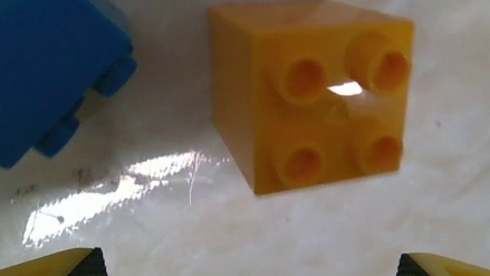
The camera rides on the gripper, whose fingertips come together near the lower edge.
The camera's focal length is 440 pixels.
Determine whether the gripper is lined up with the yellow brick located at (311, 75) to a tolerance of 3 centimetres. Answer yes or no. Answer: no
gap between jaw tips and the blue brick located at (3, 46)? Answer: ~6.5 centimetres
